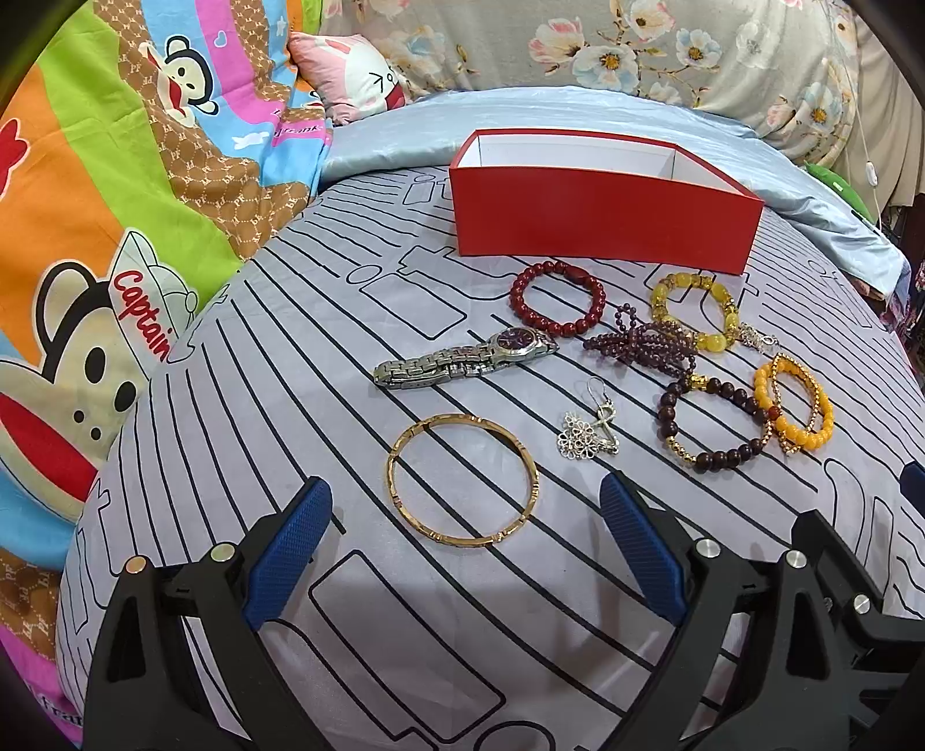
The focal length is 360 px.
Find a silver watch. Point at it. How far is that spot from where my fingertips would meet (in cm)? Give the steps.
Where the fingertips would meet: at (462, 467), depth ≈ 13.1 cm
Silver watch: at (515, 345), depth ≈ 17.2 cm
Ahead = object depth - fingertip depth = 17.2 - 13.1 = 4.1 cm
Right of the fingertips ≈ 2.6 cm
Down from the fingertips ≈ -4.9 cm
Distance = √(ahead² + right² + down²) = √(4.1² + 2.6² + (-4.9)²) = 6.9 cm
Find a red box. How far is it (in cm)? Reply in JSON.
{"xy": [531, 191], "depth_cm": 19.9}
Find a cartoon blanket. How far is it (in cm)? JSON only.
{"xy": [207, 144], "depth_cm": 30.7}
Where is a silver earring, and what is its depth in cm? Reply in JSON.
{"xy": [579, 442], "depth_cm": 14.0}
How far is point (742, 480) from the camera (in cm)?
11.5
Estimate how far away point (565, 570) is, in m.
0.10
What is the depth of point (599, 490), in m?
0.12
